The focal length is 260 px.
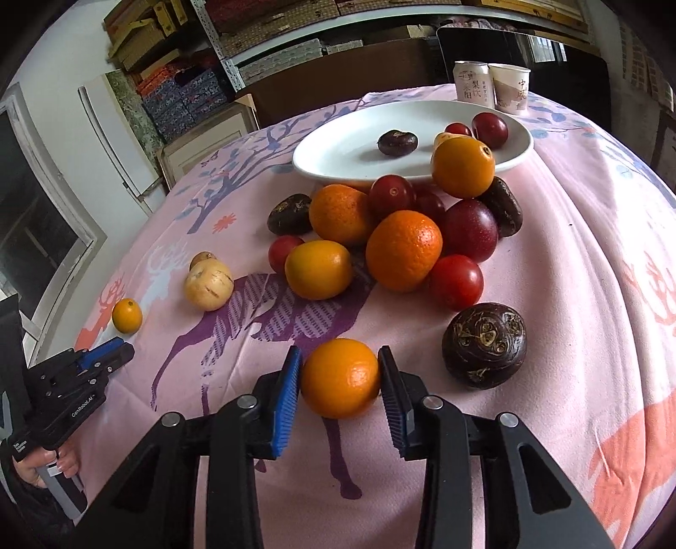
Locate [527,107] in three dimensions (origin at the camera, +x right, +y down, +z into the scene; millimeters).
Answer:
(326, -316, 276)

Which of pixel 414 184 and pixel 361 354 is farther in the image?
pixel 414 184

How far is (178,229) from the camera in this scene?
12.49 inches

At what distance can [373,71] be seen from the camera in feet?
2.613

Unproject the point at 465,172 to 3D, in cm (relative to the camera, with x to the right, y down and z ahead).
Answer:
(6.6, -6.1, 11.5)

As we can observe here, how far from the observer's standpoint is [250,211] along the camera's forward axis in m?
0.267

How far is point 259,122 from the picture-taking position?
99.3 centimetres

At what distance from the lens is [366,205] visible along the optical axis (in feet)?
0.508

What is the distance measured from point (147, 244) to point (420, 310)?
40.2cm

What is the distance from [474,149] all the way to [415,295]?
0.294 ft

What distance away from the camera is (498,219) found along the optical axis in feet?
0.438

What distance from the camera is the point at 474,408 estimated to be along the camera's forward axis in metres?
0.098

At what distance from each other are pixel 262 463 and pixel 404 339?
0.328ft

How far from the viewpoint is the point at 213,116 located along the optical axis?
941 mm

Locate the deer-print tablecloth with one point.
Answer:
(571, 296)

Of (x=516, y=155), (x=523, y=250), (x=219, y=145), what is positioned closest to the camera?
(x=523, y=250)

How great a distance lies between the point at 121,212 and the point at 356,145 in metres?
1.322

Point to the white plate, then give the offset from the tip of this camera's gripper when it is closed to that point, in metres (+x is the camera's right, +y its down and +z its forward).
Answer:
(338, 152), offset (-0.003, -0.197, 0.149)

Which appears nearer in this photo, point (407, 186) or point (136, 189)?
point (407, 186)
